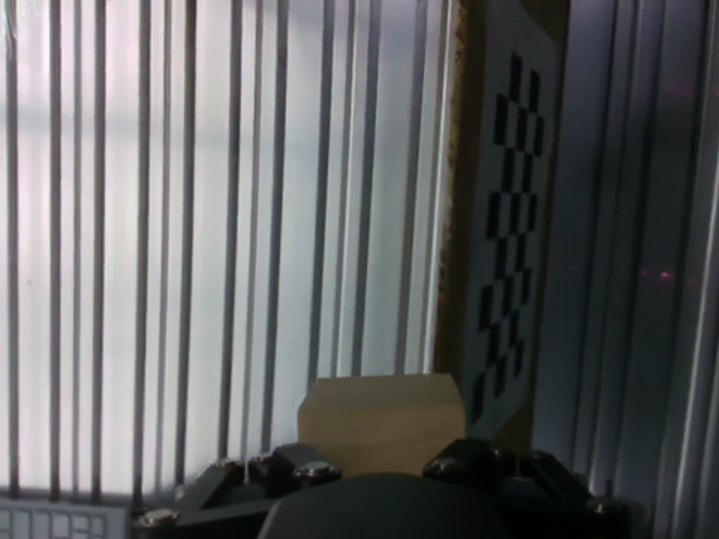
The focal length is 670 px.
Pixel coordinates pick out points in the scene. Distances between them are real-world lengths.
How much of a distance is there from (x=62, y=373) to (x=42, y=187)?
172 millimetres

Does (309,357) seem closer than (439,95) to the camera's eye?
No

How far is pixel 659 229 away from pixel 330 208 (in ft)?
0.95

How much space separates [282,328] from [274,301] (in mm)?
26

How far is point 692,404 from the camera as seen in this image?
1.958 ft

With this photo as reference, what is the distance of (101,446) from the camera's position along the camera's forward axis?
2.143 feet

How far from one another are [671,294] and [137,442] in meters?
0.51

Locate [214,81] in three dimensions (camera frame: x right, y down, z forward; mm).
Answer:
(-126, -165, 600)

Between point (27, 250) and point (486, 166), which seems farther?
point (27, 250)

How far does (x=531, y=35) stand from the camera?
0.46m

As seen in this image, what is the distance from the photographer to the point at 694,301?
585 mm

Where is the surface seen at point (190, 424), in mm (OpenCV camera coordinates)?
(-157, 144, 643)

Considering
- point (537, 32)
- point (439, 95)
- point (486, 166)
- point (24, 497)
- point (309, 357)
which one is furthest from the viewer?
point (24, 497)

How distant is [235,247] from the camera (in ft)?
2.02

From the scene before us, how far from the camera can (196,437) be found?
0.64 meters

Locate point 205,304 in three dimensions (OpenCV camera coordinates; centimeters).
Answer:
(-14.0, 3.2, 62.7)

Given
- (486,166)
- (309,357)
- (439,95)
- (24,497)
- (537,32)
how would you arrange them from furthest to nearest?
(24,497)
(309,357)
(439,95)
(537,32)
(486,166)

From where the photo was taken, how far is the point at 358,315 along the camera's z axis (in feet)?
2.02

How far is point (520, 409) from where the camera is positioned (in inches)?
22.03

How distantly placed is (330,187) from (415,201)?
3.03 inches

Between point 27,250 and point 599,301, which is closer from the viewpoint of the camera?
point 599,301

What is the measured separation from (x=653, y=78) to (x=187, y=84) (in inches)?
15.84

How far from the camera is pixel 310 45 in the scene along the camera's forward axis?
589mm
